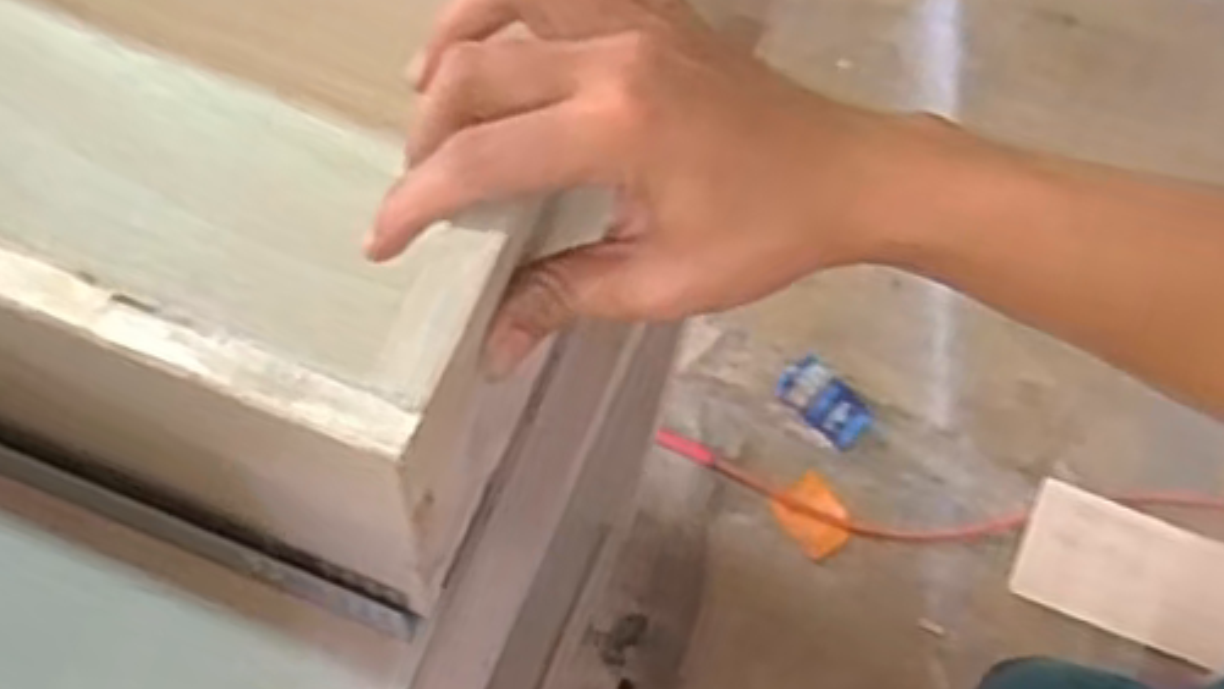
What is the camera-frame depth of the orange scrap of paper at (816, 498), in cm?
160.2
